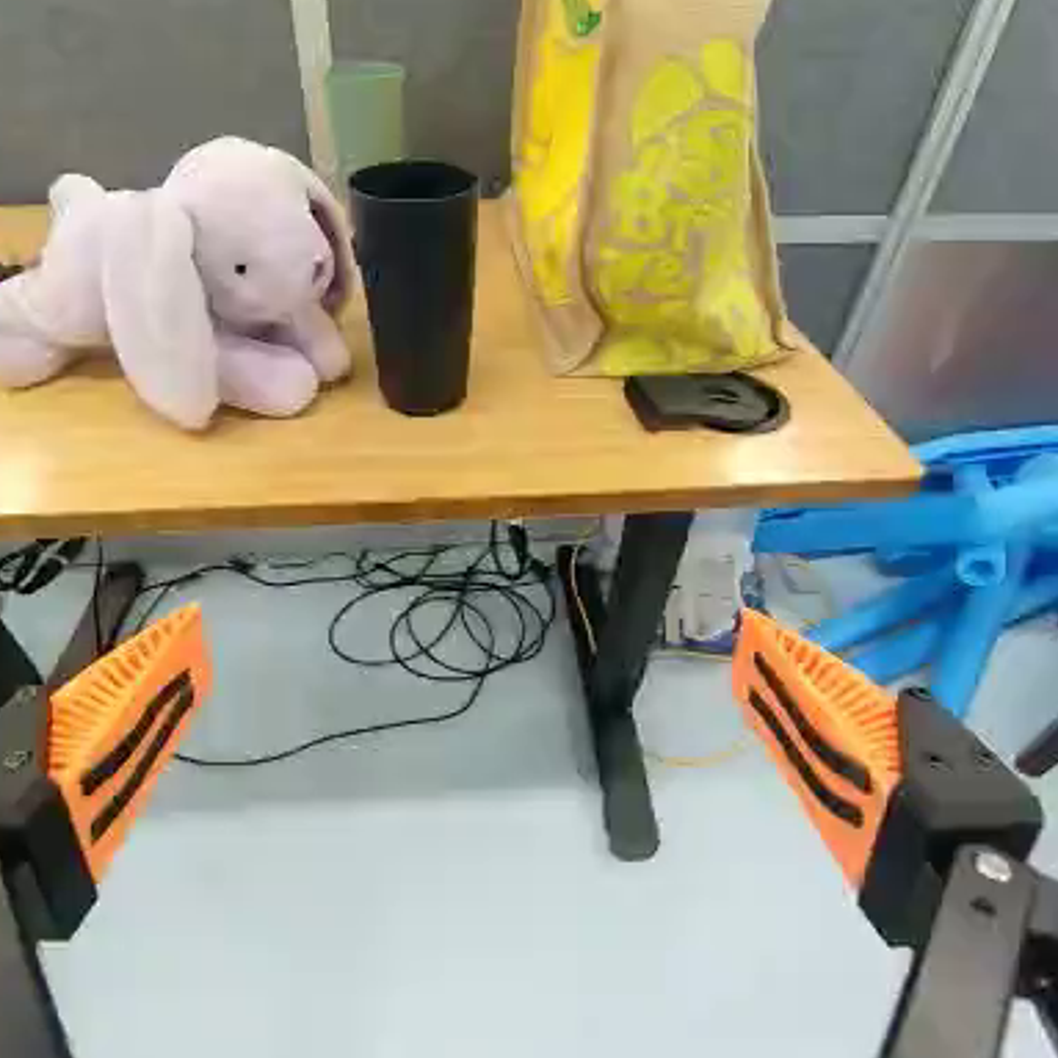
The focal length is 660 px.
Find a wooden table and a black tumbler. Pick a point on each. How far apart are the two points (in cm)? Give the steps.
Wooden table: at (473, 465), depth ≈ 46.9 cm
Black tumbler: at (410, 296), depth ≈ 44.4 cm
Offset across the image ≈ 12.1 cm
Depth offset = 46.9 − 44.4 = 2.5 cm
Total distance = √(offset across the image² + depth offset²) = √(12.1² + 2.5²) = 12.4 cm
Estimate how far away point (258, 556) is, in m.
1.336
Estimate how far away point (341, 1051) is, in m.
0.753
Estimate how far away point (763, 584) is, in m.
1.270
